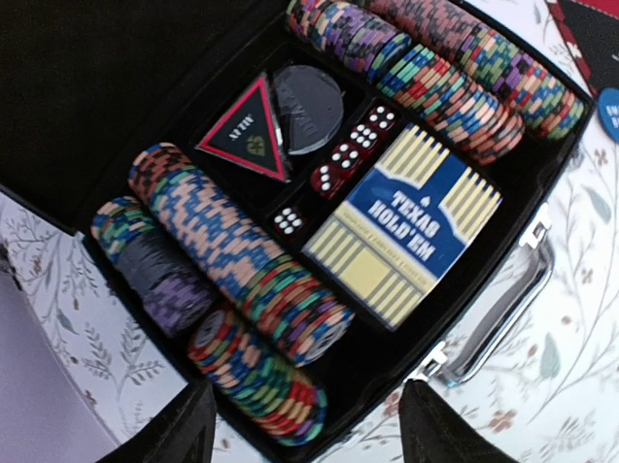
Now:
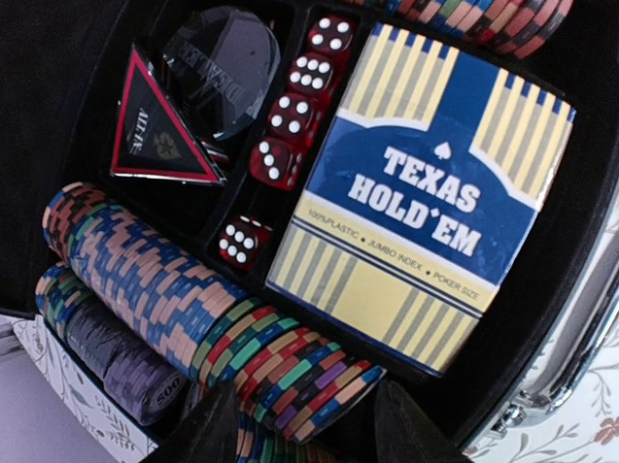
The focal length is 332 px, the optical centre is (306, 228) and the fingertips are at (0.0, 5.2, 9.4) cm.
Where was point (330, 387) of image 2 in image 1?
[325, 313]
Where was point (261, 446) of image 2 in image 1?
[264, 362]
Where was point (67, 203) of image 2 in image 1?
[163, 155]
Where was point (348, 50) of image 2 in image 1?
[389, 131]
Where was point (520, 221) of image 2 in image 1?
[456, 249]
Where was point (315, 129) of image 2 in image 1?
[356, 169]
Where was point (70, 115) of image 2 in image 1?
[184, 94]
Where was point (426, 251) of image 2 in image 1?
[402, 252]
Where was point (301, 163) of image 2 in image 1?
[342, 186]
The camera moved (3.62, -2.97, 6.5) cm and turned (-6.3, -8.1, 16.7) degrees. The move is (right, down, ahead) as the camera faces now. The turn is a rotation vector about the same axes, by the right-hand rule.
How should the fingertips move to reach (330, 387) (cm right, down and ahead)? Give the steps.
Same point in image 1: (325, 313)
Lens distortion: noticeable, but triangulation still works here
Corrected for the turn = (325, 313) rotated by (6.3, 8.1, -16.7) degrees = (390, 261)
Shift in y = 261 - 387 = -126 px
Pixels from centre = 261 - 228 = 33 px
Depth = (focal length * move down - pixels from centre * move ahead) / shift = (332 * (-2.97) - 33 * 6.5) / (-126) = (-986.04 - 214.5) / (-126) = -1200.54 / (-126) = 9.5 cm
Right of the camera ≈ 0.8 cm
Down from the camera ≈ 5.0 cm
From the fingertips = (right, down, depth) - fingertips = (0.8, 5.0, 9.5) - (0.0, 5.2, 9.4) = (0.8, -0.2, 0.1) cm
Between the fingers? yes
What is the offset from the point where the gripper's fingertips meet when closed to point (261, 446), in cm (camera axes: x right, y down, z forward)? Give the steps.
Same point in image 1: (264, 362)
Lens distortion: too large to triangulate
Estimated depth ≈ 10.4 cm
Right of the camera ≈ -1.6 cm
Down from the camera ≈ 8.1 cm
From the fingertips = (right, down, depth) - fingertips = (-1.6, 8.1, 10.4) - (0.0, 5.2, 9.4) = (-1.6, 2.9, 1.0) cm
Between the fingers? no
